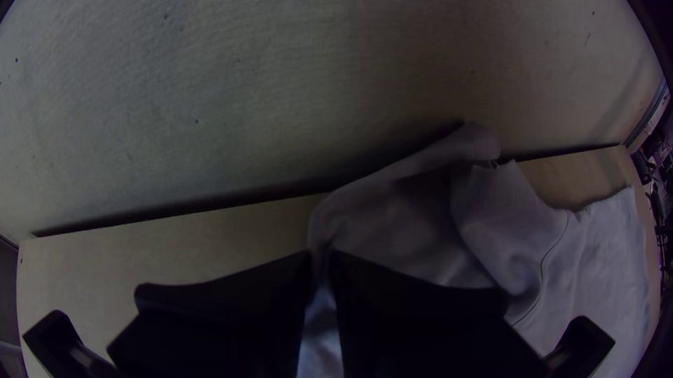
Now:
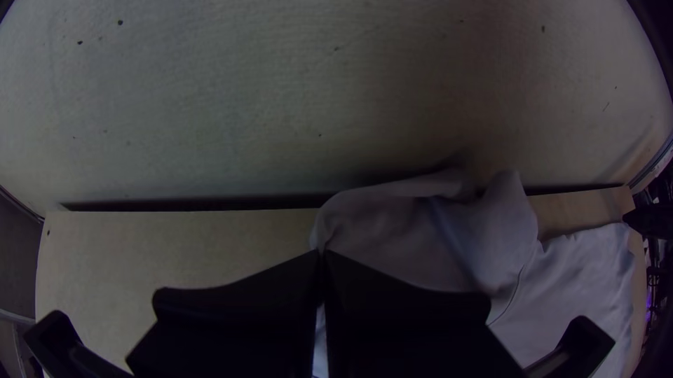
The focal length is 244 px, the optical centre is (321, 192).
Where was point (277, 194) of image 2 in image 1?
[188, 198]
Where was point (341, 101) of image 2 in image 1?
[191, 73]
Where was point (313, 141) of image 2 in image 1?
[188, 129]
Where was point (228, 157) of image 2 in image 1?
[123, 164]
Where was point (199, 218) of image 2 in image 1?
[116, 232]
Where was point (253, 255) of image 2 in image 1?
[158, 267]
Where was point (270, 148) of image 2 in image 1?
[152, 147]
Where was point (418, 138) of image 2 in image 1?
[318, 99]
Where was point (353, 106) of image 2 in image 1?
[207, 74]
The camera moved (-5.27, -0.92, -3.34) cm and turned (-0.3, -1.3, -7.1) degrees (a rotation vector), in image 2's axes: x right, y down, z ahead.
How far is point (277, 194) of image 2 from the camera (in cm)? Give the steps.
In image 1: (188, 198)
Lens distortion: too large to triangulate
Depth ≈ 18.1 cm
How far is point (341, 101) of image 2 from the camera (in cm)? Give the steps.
In image 1: (191, 73)
Lens distortion: too large to triangulate
Depth ≈ 11.1 cm
